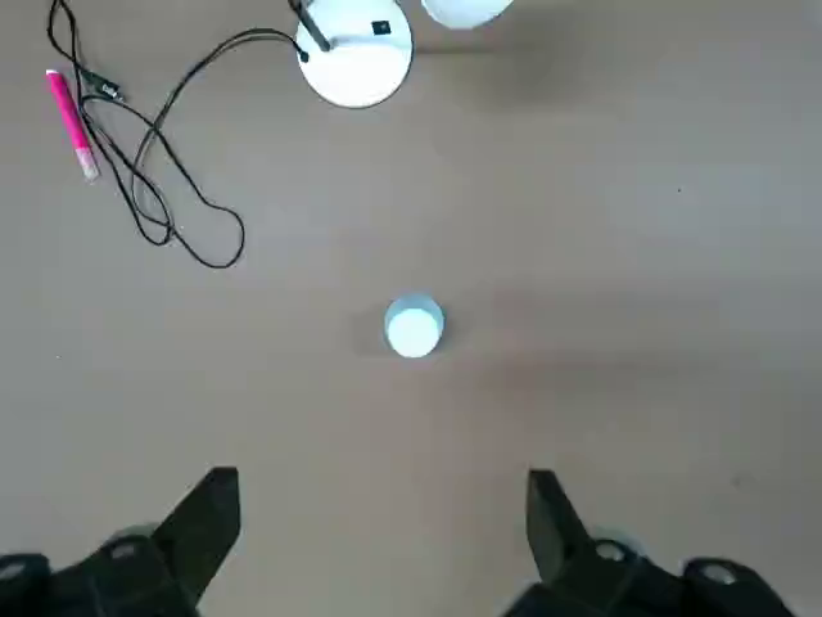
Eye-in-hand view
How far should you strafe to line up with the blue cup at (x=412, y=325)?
Right 0.1 centimeters
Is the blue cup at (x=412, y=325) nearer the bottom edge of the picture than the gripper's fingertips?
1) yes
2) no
2
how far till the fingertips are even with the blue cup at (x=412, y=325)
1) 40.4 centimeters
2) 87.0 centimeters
1
